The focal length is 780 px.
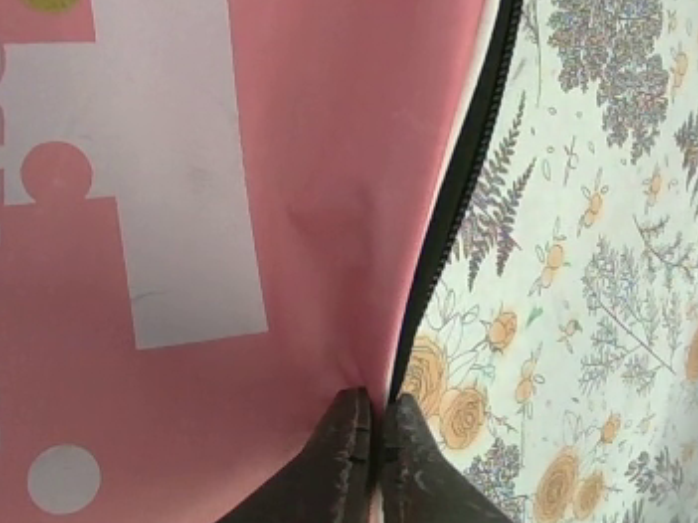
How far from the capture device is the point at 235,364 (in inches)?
6.65

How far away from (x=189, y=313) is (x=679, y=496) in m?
0.466

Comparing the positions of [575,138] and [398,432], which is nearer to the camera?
[398,432]

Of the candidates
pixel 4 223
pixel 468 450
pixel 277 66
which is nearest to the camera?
pixel 4 223

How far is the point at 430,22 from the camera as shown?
5.63 inches

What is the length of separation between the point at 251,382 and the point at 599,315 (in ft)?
0.833

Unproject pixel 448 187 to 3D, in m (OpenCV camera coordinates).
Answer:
(0.017, -0.013, 0.136)

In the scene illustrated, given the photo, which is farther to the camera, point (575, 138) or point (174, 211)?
point (575, 138)

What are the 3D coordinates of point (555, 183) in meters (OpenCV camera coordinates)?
(0.087, -0.032, 0.325)

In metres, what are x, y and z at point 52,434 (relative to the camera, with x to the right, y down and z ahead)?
(-0.059, 0.034, 0.154)

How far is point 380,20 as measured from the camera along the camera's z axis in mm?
150

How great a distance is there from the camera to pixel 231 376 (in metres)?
0.169

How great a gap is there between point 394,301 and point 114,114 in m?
0.067

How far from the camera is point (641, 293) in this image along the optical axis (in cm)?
40.6

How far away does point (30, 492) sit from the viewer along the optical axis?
0.502 ft

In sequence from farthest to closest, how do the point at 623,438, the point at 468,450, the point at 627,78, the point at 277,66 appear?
the point at 623,438
the point at 627,78
the point at 468,450
the point at 277,66

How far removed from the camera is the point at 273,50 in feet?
0.547

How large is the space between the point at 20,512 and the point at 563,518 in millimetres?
313

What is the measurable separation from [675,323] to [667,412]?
2.40 inches

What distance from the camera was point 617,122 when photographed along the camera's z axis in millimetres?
351

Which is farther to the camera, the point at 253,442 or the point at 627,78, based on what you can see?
the point at 627,78

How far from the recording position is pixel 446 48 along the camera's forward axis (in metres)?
0.140
